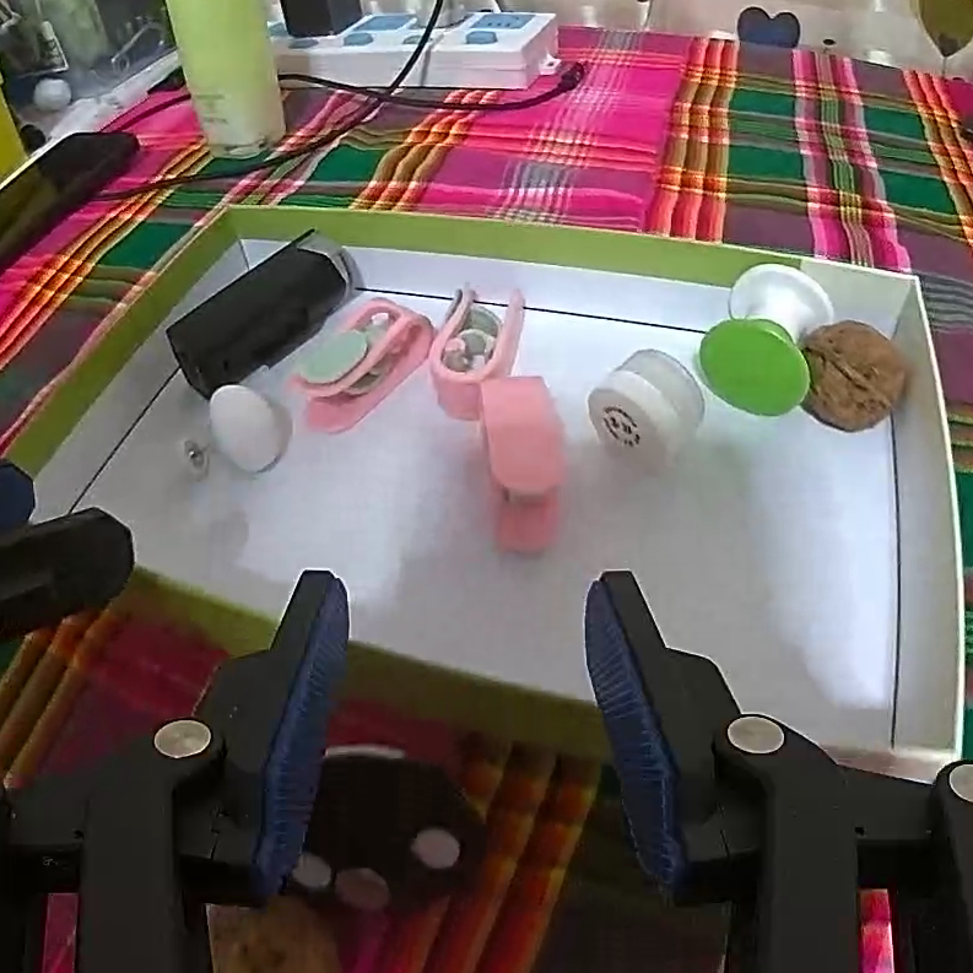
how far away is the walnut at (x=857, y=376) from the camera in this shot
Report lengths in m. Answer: 0.185 metres
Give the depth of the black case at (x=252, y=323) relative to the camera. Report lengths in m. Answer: 0.233 metres
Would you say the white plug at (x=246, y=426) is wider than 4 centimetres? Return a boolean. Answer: false
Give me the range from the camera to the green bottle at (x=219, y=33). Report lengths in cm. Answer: 33.4 centimetres
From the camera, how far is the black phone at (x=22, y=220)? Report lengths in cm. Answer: 34.9 centimetres
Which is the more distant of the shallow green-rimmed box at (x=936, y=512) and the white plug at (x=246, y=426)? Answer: the white plug
